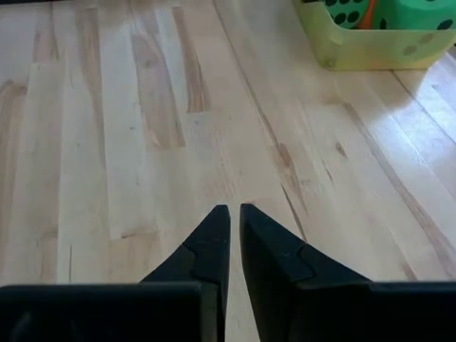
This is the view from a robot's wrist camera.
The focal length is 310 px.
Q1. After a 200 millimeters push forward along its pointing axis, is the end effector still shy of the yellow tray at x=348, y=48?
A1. Yes.

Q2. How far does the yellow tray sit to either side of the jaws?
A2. Right 165 millimeters.

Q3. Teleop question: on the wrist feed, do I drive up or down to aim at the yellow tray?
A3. Up.

